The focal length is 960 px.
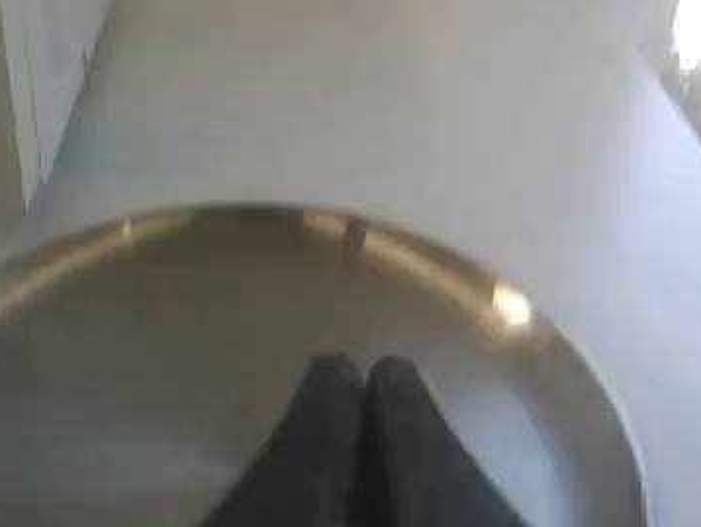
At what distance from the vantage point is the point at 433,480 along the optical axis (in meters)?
0.089

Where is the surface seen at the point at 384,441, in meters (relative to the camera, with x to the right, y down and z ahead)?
(0.003, 0.017, 0.096)

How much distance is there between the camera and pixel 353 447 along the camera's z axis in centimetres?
9.6

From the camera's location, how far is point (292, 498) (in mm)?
85

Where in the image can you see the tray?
(34, 410)

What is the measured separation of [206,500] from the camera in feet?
0.792

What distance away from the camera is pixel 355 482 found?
0.094 metres

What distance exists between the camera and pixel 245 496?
0.085 m

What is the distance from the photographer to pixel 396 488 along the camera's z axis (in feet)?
0.289

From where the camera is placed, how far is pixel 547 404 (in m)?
0.274
